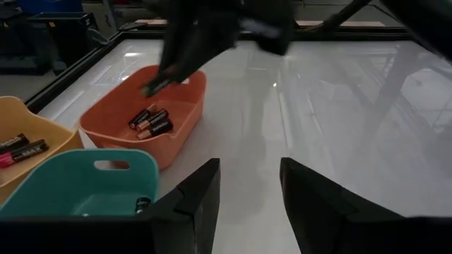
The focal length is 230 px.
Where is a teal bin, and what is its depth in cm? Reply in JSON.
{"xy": [68, 188], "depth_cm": 20.6}
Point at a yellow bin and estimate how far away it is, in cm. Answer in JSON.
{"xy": [19, 122], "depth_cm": 29.5}
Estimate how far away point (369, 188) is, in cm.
24.5
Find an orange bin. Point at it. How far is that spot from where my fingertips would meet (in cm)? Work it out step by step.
Where the fingertips would meet: pixel (248, 169), depth ≈ 11.0 cm
Orange bin: pixel (104, 121), depth ≈ 27.2 cm
Forward = object depth - fingertip depth = 27.2 - 11.0 = 16.2 cm
Right of the fingertips ≈ -15.8 cm
Down from the fingertips ≈ -2.9 cm
Straight-line distance = √(forward² + right² + down²) = √(16.2² + (-15.8)² + (-2.9)²) = 22.8 cm
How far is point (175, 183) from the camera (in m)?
0.252
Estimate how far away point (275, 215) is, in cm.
22.3
